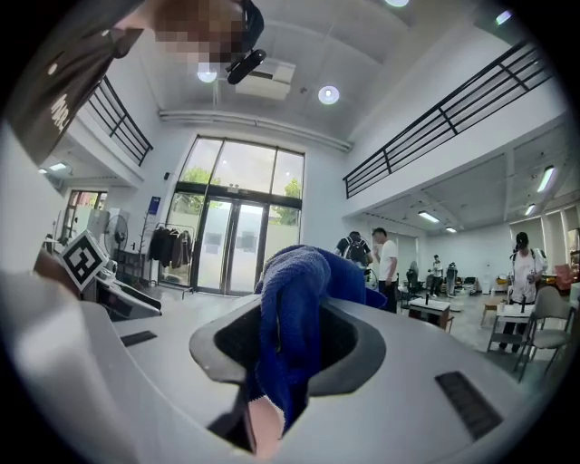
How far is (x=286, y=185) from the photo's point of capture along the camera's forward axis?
3.911 meters

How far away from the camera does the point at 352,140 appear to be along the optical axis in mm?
3775

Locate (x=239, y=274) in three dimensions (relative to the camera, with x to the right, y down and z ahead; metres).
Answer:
(-1.212, 1.092, 3.160)

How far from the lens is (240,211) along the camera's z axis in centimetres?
344.4

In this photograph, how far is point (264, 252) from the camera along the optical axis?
340.6 cm

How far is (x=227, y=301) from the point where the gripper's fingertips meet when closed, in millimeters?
3318

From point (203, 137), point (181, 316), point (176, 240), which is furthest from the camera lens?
point (203, 137)

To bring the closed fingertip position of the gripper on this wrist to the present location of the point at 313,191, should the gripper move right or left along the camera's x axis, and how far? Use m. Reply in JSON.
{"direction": "right", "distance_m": 0.673}

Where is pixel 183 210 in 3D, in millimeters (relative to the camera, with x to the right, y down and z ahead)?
(-2766, -491, 3057)

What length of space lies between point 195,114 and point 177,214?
2.997m

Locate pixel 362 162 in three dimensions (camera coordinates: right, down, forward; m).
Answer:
(1.948, -1.771, 3.176)

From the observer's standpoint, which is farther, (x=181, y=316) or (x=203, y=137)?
(x=203, y=137)

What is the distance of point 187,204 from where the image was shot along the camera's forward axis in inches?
122.36

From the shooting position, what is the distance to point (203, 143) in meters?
3.458

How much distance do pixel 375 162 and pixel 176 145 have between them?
5.445 metres

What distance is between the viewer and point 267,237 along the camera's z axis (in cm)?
352.4

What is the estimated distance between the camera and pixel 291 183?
12.999ft

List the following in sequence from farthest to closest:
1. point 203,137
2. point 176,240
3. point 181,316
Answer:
1. point 203,137
2. point 176,240
3. point 181,316

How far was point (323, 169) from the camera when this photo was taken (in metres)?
3.982

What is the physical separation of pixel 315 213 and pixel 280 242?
1.223 metres

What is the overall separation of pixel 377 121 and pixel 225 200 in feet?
15.064

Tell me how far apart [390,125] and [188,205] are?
17.757 ft

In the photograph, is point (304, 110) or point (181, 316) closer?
point (181, 316)

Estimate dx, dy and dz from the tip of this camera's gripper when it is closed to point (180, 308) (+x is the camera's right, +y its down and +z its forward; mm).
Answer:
(-1915, 1350, 1747)

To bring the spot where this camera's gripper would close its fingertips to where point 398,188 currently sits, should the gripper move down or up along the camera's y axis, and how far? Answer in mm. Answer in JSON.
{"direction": "up", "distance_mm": 831}

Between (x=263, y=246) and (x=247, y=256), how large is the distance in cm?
45.7
